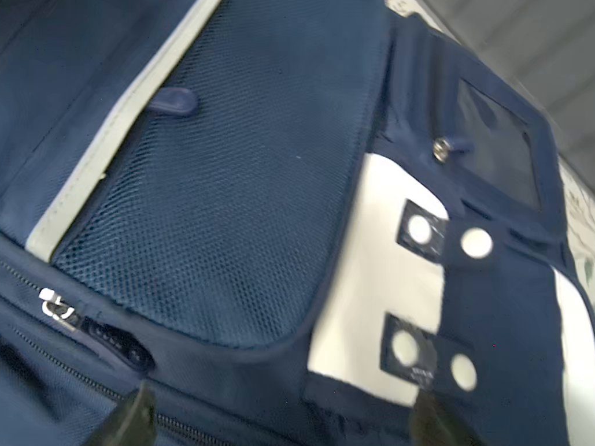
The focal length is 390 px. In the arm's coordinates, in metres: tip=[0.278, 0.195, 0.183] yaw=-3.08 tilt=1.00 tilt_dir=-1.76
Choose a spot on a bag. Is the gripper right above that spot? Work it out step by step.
Bag: pixel (231, 197)
Going straight down, the gripper lands at: (220, 411)
Offset right in the image ≈ -0.005 m, ignoring height (the point only appears right of the landing spot because of the viewpoint)
Offset up in the image ≈ 0.077 m
Image right, in the arm's axes = (cos(yaw), sin(yaw)) = (cos(-3.08), sin(-3.08)) = (-0.998, -0.062)
Image up, in the arm's axes = (-sin(yaw), cos(yaw)) = (0.062, -0.998)
Move = offset right × image right + offset up × image up = -0.005 × (-0.998, -0.062) + 0.077 × (0.062, -0.998) = (0.010, -0.077) m
New position = tip + move = (0.278, 0.195) + (0.010, -0.077) = (0.288, 0.118) m
Length of the move = √(0.010² + (-0.077)²) = 0.078 m
Lined up (within 0.02 m)? 0.078 ≥ 0.02, so no
